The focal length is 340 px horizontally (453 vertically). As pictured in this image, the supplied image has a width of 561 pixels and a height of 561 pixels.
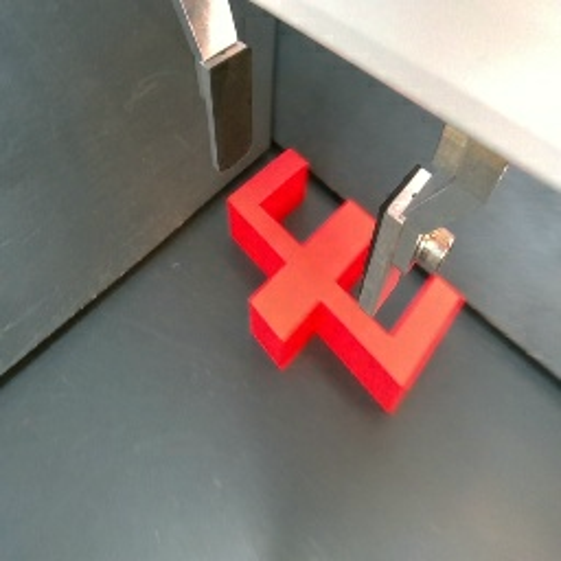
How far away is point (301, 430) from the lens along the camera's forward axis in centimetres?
20.9

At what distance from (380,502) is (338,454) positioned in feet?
0.096

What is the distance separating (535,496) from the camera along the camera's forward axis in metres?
0.194

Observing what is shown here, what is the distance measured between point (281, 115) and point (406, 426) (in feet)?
0.738

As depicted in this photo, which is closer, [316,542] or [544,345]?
[316,542]

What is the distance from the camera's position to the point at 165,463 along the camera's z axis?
19.9 cm

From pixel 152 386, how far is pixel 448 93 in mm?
206

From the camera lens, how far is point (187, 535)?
18.2 centimetres

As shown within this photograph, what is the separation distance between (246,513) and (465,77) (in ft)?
0.600

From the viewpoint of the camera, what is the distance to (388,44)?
6.9cm

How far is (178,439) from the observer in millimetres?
205

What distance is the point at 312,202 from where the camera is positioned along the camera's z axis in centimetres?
29.7

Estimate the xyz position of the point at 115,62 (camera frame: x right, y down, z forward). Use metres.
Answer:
(-0.112, -0.117, 0.240)

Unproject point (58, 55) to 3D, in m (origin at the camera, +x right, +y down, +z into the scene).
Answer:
(-0.140, -0.110, 0.220)

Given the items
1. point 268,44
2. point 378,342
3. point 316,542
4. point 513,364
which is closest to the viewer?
point 316,542

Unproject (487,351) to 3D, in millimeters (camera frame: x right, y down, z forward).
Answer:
(147, 36, 234)

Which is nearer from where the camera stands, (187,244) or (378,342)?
(378,342)

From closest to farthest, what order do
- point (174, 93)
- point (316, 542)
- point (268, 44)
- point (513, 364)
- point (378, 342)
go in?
point (316, 542)
point (378, 342)
point (513, 364)
point (174, 93)
point (268, 44)

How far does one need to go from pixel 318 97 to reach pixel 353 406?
0.652 ft

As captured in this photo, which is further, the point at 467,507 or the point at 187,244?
the point at 187,244

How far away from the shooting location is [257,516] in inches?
7.38

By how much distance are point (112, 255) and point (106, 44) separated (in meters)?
0.110

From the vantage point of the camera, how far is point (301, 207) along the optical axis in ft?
0.963
